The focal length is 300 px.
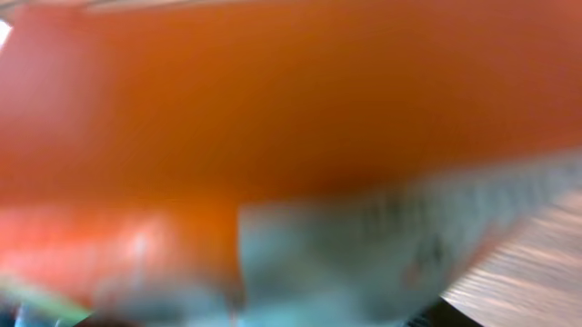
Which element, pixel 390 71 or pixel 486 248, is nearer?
pixel 390 71

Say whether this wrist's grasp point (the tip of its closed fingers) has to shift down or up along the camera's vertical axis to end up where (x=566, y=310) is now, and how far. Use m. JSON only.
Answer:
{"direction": "down", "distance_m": 0.037}

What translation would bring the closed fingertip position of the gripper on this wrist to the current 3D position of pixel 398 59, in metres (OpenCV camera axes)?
(0.041, -0.073, 0.014)

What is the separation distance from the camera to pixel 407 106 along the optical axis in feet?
0.37

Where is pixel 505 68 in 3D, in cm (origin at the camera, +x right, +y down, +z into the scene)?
(7.4, -3.2, 10.0)

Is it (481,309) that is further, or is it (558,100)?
(481,309)

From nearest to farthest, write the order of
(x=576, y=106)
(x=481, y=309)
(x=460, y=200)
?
(x=576, y=106) < (x=460, y=200) < (x=481, y=309)

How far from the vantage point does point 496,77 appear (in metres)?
0.10

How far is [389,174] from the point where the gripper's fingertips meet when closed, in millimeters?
59

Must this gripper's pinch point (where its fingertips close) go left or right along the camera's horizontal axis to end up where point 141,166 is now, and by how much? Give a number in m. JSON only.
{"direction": "left", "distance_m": 0.069}

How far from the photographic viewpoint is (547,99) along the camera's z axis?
0.10 m

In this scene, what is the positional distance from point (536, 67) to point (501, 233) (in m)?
0.07

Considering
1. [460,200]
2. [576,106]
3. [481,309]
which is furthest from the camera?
[481,309]

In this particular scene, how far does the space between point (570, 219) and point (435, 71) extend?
81mm

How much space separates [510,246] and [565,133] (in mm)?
58

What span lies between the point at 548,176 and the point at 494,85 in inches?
1.58

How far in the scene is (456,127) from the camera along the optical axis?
11.1 centimetres

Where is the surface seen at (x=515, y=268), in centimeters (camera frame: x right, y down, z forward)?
(10.8, 5.0, 13.9)

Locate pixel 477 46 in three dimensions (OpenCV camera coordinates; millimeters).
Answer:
(65, -40, 100)

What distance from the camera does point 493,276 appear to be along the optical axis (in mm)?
146

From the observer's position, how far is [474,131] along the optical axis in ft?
0.36

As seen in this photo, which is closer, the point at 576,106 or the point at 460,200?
the point at 576,106

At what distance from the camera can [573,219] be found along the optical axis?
0.378ft

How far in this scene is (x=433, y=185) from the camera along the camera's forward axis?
121mm

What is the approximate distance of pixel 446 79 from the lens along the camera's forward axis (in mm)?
107

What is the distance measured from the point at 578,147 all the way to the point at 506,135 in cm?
2.2

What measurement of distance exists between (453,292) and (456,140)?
0.10 meters
